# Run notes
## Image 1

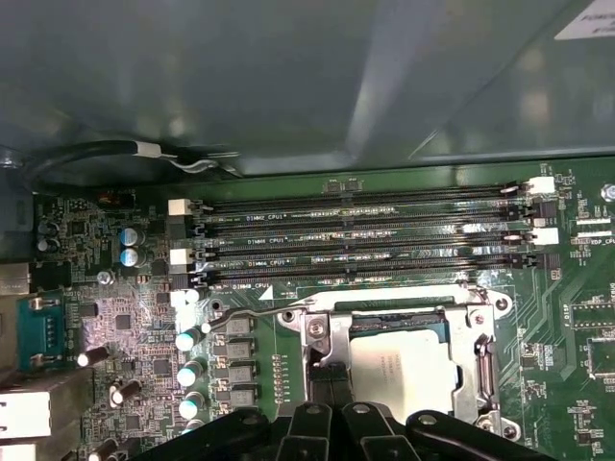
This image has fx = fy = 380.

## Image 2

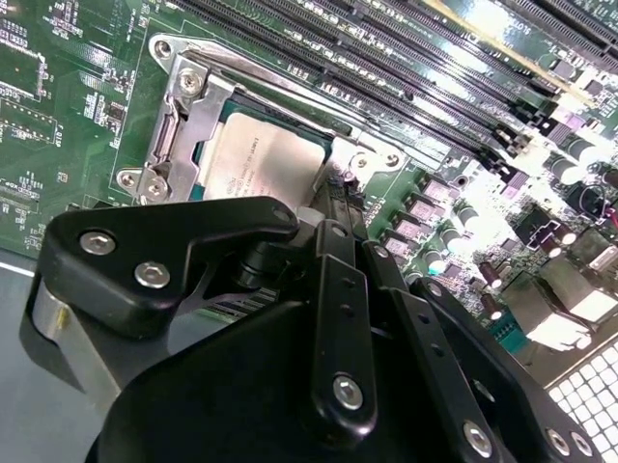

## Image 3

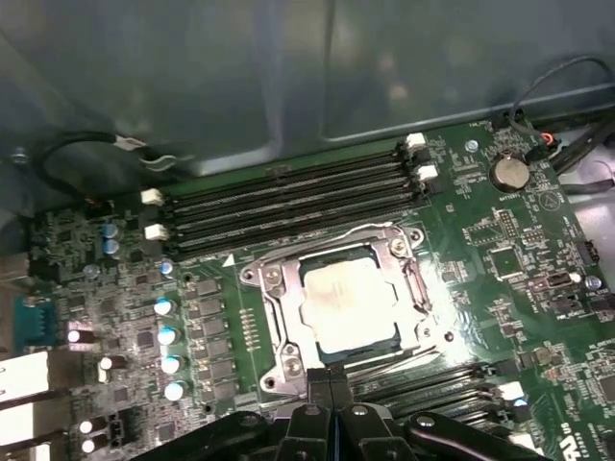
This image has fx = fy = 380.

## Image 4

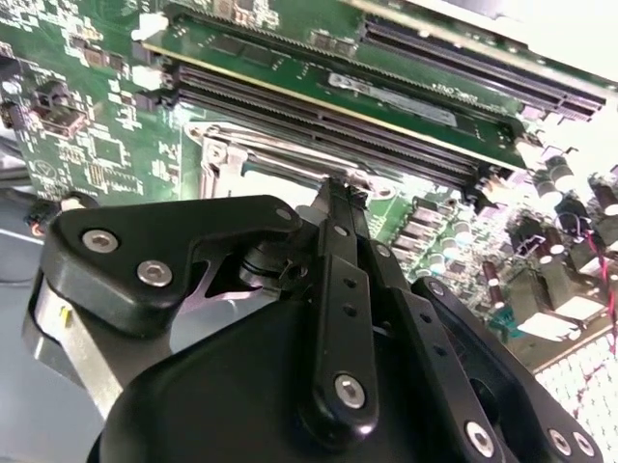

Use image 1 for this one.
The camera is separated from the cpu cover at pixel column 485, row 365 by 0.160 m.
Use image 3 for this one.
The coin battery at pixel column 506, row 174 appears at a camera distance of 0.219 m.
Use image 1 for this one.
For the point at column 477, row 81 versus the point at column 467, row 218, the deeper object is the point at column 467, row 218.
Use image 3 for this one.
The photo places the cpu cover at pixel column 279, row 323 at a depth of 0.193 m.
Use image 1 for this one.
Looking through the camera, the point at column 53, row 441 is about 0.152 m away.
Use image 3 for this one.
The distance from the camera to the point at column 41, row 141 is 0.162 m.
